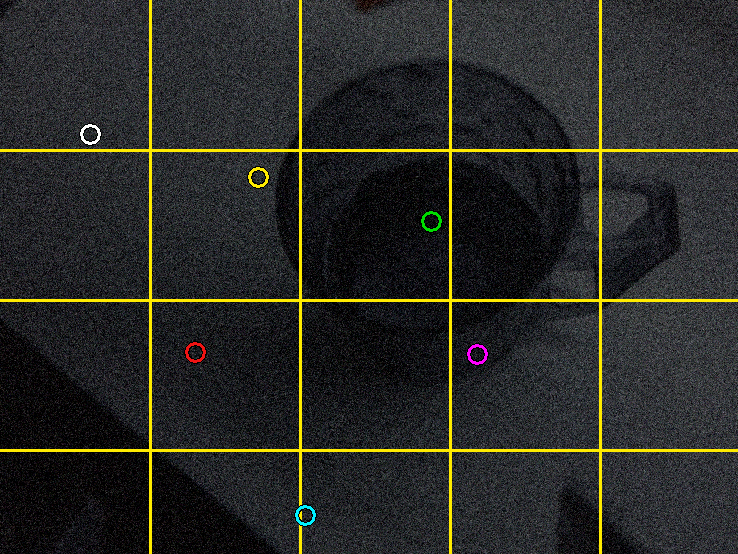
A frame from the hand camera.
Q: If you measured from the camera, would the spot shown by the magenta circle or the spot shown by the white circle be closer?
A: Pretty sure it's the spot shown by the magenta circle.
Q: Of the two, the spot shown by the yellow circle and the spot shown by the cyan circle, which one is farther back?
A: It's the spot shown by the yellow circle.
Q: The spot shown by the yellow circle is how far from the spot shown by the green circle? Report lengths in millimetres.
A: About 84 mm.
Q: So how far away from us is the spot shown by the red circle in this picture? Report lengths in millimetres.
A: It's about 247 mm away.
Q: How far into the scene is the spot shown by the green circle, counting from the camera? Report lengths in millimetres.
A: Roughly 238 mm.
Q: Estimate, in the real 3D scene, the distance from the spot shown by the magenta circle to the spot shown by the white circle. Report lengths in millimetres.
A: approx 221 mm
